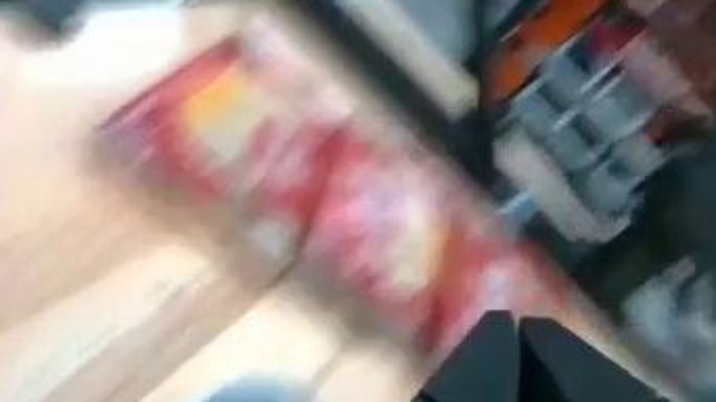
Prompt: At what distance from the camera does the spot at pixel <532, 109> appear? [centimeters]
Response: 209.7 centimeters

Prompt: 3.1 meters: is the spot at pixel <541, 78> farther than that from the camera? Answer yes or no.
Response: no

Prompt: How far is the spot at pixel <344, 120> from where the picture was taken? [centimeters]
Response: 44.4 centimeters

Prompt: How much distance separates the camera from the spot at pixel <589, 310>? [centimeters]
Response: 51.1 centimeters

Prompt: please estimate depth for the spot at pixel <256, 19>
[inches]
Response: 19.5 inches

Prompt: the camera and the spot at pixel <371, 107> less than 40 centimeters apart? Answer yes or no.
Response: no

